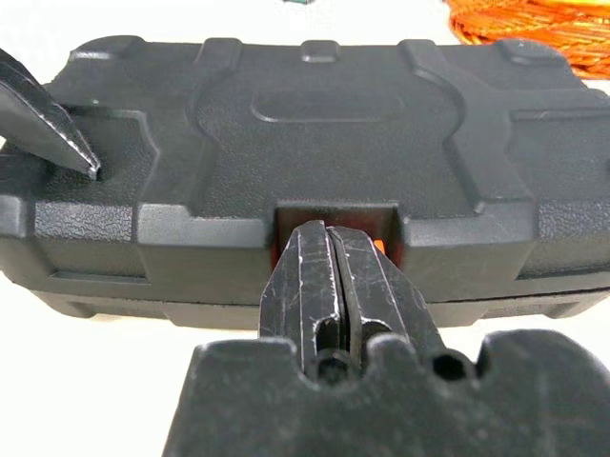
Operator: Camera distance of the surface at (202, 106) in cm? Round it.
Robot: 15 centimetres
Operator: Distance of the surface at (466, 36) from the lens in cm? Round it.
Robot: 30 centimetres
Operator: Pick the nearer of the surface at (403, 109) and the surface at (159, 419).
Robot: The surface at (159, 419)
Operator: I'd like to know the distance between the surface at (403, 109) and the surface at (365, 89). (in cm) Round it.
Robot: 2 centimetres
